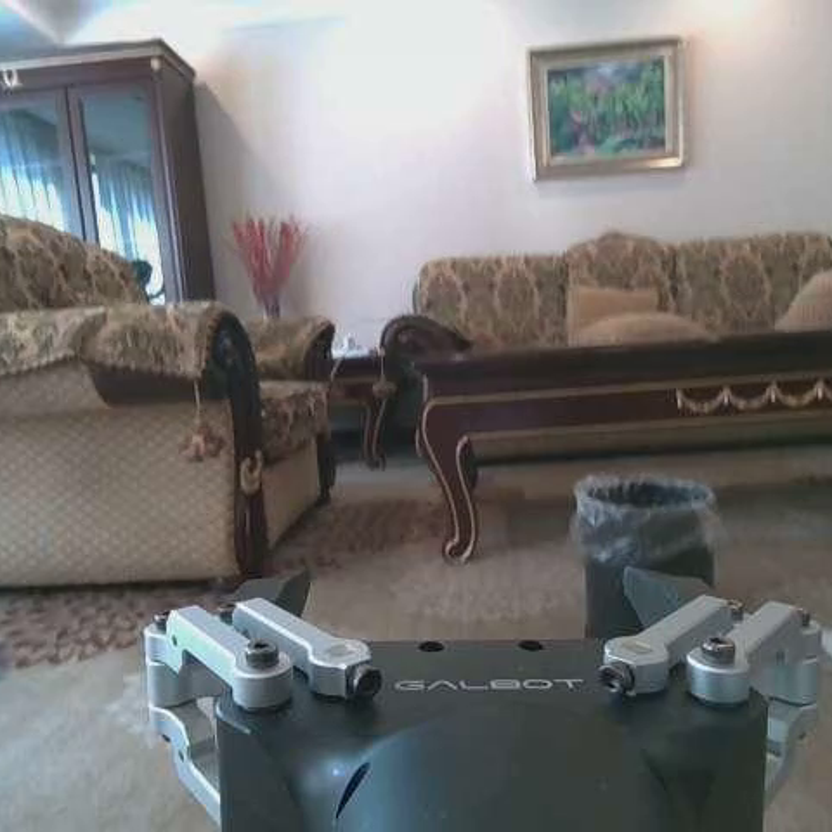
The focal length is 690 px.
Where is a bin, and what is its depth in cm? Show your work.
Pixel: (643, 541)
Edges: (583, 558), (715, 558)
Size in the image = 715 − 583 = 132 px
True size ≈ 20.9 cm
Distance from the camera = focal length × true size / size in the image = 690 × 20.9 / 132 = 109.2 cm
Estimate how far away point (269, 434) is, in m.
1.75
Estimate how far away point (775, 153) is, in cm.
357.0
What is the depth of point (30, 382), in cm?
140.4
